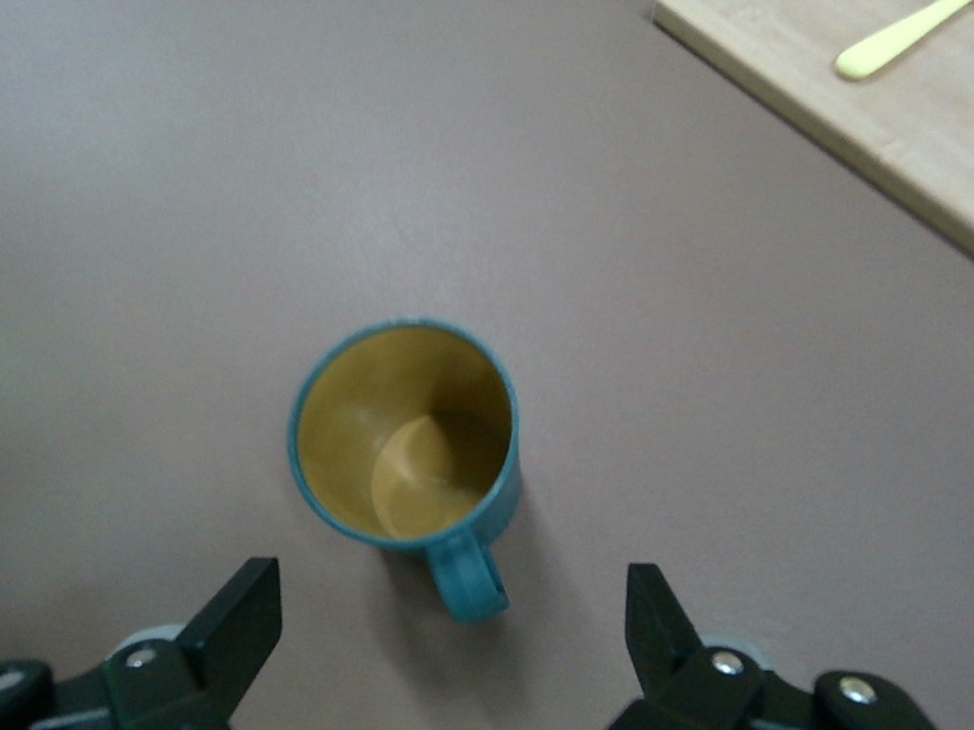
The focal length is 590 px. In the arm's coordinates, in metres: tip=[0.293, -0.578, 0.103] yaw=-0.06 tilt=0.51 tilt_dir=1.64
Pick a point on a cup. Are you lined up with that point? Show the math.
Cup: at (404, 418)
Spot straight below the gripper: (467, 599)
Error right in the picture ≈ -0.040 m
Error up in the picture ≈ 0.089 m
Picture right, in the arm's axes = (cos(yaw), sin(yaw)) = (cos(-0.06), sin(-0.06)) = (0.998, -0.060)
Picture up, in the arm's axes = (-sin(yaw), cos(yaw)) = (0.060, 0.998)
Move = error right * picture right + error up * picture up = -0.040 * (0.998, -0.060) + 0.089 * (0.060, 0.998) = (-0.035, 0.091) m
New position = tip + move = (0.293, -0.578) + (-0.035, 0.091) = (0.258, -0.487) m
Length of the move = sqrt((-0.035)^2 + 0.091^2) = 0.097 m
Lined up (within 0.02 m)? 0.097 >= 0.02, so no
